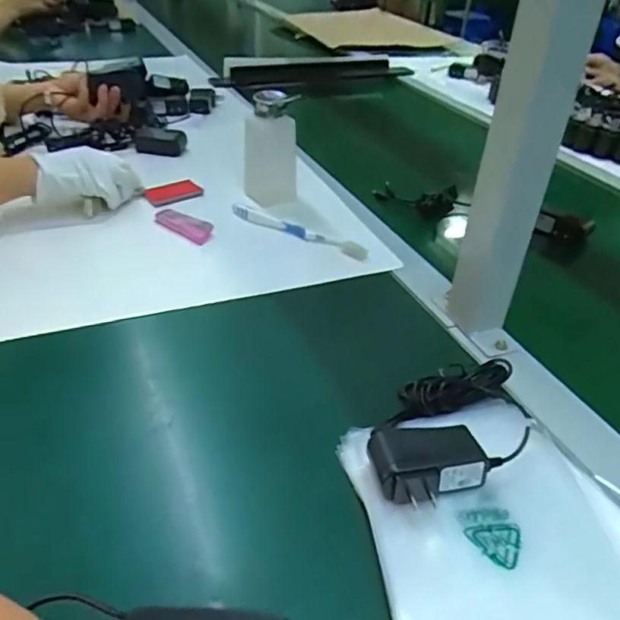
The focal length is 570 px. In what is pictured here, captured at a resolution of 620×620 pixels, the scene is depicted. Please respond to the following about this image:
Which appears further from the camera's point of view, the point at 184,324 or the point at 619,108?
the point at 619,108

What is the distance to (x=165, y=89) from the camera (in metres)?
0.987

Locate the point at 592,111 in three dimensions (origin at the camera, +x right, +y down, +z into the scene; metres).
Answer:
(0.529, -0.373, 1.062)

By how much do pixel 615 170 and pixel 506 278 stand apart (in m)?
0.565

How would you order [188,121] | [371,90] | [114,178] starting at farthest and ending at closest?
1. [371,90]
2. [188,121]
3. [114,178]

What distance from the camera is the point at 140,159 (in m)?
0.843

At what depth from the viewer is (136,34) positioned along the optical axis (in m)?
1.573

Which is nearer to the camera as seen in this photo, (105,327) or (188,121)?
(105,327)

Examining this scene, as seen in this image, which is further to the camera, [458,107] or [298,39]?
[298,39]

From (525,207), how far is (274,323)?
250 millimetres

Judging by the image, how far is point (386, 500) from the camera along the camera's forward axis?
367 mm

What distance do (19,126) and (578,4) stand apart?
0.811 meters

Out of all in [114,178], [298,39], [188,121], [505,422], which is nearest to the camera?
[505,422]

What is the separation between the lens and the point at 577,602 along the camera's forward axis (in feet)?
1.051

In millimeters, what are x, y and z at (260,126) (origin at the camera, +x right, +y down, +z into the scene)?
(-60, -224, 690)

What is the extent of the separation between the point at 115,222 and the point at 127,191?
5.0cm

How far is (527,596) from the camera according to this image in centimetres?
32.1

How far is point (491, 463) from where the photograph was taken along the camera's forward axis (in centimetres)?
38.3

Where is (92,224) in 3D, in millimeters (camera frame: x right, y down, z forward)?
(-255, -100, 663)

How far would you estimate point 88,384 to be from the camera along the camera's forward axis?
20.28 inches

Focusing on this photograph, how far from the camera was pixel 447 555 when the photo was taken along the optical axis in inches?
13.34

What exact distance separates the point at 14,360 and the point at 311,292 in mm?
284

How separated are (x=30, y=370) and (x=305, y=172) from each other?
445mm
